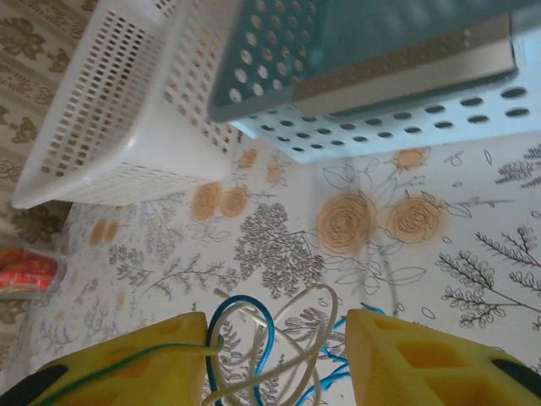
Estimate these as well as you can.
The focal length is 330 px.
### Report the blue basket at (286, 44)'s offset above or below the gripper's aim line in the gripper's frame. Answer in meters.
Shift 0.075 meters up.

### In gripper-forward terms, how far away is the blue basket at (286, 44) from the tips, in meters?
I'd say 0.197 meters.

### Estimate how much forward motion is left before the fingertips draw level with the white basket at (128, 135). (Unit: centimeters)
12.2 centimeters more.

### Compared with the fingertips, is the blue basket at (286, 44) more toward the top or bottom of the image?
The blue basket at (286, 44) is closer to the top edge than the fingertips.

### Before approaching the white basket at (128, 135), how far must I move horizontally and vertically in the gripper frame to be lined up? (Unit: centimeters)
Go 8.5 centimeters left and 2.6 centimeters up.

